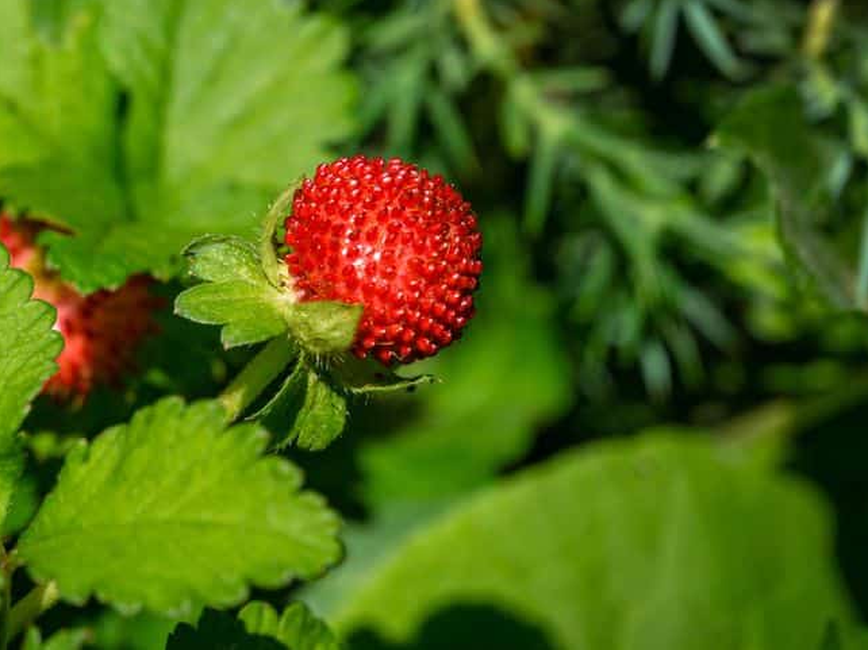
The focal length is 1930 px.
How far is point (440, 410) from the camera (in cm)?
17.6
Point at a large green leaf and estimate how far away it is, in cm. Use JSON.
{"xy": [199, 83], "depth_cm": 13.6}
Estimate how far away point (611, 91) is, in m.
0.168
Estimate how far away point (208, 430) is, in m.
0.106
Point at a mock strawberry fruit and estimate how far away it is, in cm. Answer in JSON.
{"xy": [387, 253], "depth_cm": 10.8}
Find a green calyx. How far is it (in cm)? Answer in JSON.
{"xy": [261, 292], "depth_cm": 10.8}
